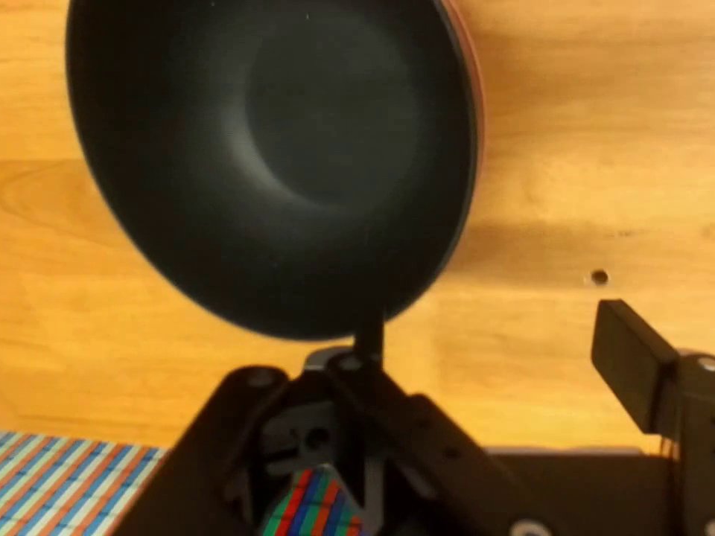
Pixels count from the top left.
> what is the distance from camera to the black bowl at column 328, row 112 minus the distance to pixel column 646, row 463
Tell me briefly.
Something like 18.6 centimetres.
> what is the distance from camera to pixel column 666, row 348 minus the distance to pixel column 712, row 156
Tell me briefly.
Something like -11.2 centimetres.
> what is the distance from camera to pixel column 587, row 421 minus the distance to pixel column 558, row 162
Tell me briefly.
Something like 5.6 centimetres.
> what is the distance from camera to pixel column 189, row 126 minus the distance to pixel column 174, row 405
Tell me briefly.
Something like -13.3 centimetres.
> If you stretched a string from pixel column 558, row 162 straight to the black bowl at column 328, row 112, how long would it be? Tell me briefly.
11.7 centimetres or so.
